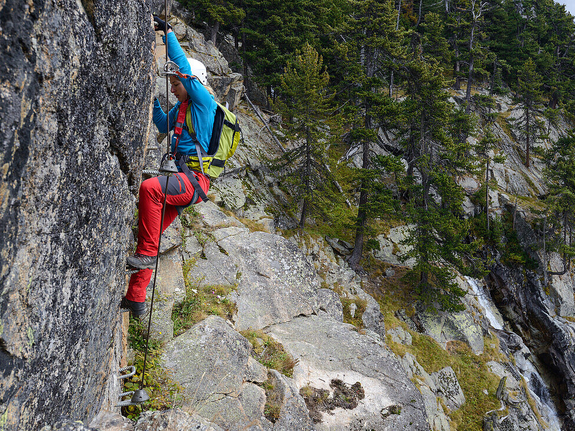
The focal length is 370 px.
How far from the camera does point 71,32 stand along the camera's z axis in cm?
230

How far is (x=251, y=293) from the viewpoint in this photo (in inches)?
380

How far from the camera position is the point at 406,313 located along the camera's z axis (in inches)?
773

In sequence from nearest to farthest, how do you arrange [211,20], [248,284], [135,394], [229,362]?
1. [135,394]
2. [229,362]
3. [248,284]
4. [211,20]

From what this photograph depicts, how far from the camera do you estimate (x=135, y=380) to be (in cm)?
532

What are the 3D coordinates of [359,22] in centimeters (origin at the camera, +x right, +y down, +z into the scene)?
(356, -960, 1843)

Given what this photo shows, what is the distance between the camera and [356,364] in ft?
29.2

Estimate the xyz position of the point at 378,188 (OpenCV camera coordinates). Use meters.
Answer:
(4.65, -1.39, 18.95)

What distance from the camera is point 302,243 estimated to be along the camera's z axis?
18517 millimetres

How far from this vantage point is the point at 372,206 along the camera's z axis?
18.5 meters

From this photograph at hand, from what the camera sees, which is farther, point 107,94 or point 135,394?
point 135,394

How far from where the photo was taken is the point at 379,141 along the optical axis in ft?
86.1

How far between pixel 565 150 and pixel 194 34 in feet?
108

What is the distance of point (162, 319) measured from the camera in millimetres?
6507

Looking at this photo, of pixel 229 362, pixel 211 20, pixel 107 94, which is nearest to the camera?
pixel 107 94

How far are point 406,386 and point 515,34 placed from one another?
5313cm

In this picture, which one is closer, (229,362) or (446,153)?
(229,362)

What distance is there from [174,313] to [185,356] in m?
1.12

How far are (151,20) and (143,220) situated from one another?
2.22 metres

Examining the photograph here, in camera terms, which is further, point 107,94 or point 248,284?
point 248,284

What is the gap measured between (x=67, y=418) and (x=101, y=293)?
1.00 metres

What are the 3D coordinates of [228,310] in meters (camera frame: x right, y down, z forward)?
(-1.36, 2.21, 8.63)

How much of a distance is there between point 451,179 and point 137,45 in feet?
61.0
